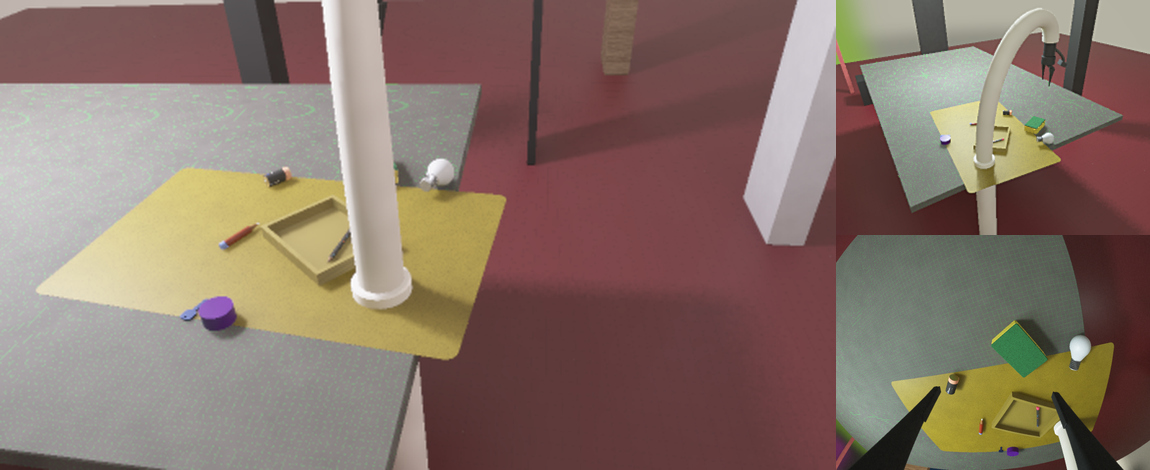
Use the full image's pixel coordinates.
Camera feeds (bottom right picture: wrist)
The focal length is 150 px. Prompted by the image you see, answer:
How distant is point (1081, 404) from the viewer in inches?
15.74

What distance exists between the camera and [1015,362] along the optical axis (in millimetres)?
305

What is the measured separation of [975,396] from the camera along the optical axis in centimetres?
39.7

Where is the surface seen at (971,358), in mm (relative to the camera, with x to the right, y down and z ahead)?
(-51, 16, 348)

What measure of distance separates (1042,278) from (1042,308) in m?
0.06

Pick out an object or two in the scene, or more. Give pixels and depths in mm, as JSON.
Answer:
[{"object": "battery", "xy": [952, 384], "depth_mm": 351}, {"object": "marker", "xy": [981, 426], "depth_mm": 438}, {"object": "pencil", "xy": [1038, 416], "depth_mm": 407}, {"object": "sponge", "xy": [1018, 349], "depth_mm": 292}, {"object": "bulb", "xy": [1078, 350], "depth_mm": 273}, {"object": "cylinder", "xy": [1012, 451], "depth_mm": 488}]

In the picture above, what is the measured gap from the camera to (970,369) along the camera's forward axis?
360 mm

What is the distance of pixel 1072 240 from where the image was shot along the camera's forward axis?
0.70 m

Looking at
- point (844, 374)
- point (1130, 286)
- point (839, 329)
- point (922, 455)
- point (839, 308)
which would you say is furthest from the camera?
point (1130, 286)

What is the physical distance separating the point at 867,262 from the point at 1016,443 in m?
0.78

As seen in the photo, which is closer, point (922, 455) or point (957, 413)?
point (957, 413)

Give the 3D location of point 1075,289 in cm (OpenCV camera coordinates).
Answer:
(17.8, -13.8, 26.3)

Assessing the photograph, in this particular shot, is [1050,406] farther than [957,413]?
No

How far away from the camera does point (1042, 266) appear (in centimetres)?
25.1

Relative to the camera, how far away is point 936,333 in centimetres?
32.5

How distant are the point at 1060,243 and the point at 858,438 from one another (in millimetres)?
1775

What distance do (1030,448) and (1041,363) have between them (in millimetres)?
441

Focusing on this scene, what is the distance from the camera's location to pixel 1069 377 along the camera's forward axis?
35.6cm
